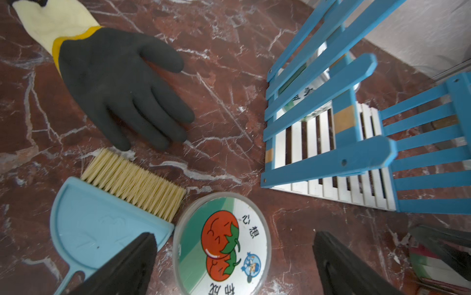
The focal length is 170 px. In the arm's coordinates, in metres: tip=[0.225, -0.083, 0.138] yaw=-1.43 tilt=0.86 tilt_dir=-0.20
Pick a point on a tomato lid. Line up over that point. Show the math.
Tomato lid: at (221, 238)
Spot straight below the gripper: (214, 230)
Offset right in the picture: about 0.006 m
Offset up in the picture: about -0.006 m
Picture right, in the arm's axes = (cos(yaw), sin(yaw)) = (cos(-1.43), sin(-1.43)) = (0.140, -0.990)
Picture up, in the arm's axes = (-sin(yaw), cos(yaw)) = (0.990, 0.140)
Move = offset right * picture right + offset up * picture up = 0.006 * (0.140, -0.990) + (-0.006) * (0.990, 0.140) = (-0.005, -0.007) m
Goal = tip + move = (0.225, -0.083) + (-0.005, -0.007) = (0.220, -0.090) m
Length of the move = sqrt((-0.005)^2 + (-0.007)^2) = 0.009 m
Lined up to begin with (within 0.02 m)? 0.009 < 0.02, so yes
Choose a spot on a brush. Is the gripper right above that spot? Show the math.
Brush: at (111, 173)
Spot straight below the gripper: (214, 230)
Offset right in the picture: about -0.101 m
Offset up in the picture: about 0.052 m
Picture right, in the arm's axes = (cos(yaw), sin(yaw)) = (cos(-1.43), sin(-1.43)) = (0.140, -0.990)
Picture up, in the arm's axes = (-sin(yaw), cos(yaw)) = (0.990, 0.140)
Move = offset right * picture right + offset up * picture up = -0.101 * (0.140, -0.990) + 0.052 * (0.990, 0.140) = (0.037, 0.107) m
Goal = tip + move = (0.225, -0.083) + (0.037, 0.107) = (0.262, 0.024) m
Length of the move = sqrt(0.037^2 + 0.107^2) = 0.113 m
Lined up (within 0.02 m)? 0.113 >= 0.02, so no
